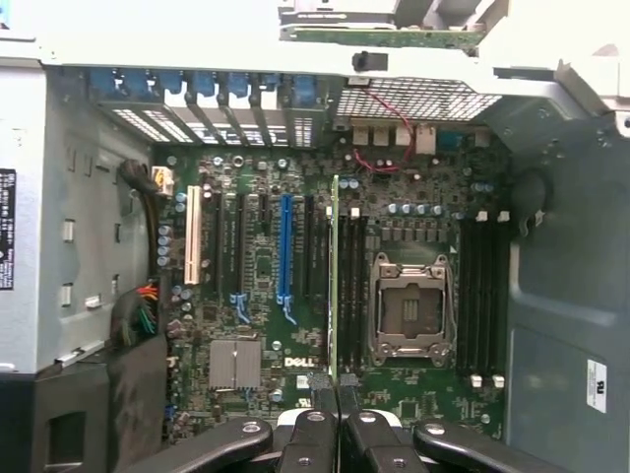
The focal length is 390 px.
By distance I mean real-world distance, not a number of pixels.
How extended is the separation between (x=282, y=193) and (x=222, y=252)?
0.248 feet

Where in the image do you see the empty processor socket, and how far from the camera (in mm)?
(411,310), 353 mm

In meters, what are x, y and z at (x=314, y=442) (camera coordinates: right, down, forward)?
(0.000, 0.044, 0.085)

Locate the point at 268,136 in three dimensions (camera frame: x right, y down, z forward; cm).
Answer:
(-3.7, -8.5, 31.4)

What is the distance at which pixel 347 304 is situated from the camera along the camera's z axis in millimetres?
352

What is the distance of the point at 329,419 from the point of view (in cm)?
9.9

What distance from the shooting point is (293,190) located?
354mm

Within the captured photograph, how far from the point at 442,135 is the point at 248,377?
0.276 meters

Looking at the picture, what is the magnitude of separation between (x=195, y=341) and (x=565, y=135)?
33.3 cm

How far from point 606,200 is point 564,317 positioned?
0.091 meters

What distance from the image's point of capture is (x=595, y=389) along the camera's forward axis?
250mm

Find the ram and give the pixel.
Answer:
(335, 276)

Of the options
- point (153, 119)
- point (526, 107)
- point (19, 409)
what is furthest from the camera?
point (153, 119)

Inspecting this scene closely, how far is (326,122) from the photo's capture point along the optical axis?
0.331 metres

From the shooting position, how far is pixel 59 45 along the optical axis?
0.657 ft

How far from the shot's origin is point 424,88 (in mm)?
255

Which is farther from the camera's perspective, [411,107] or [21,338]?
[411,107]

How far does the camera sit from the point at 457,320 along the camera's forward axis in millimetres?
355

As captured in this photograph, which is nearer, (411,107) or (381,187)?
(411,107)
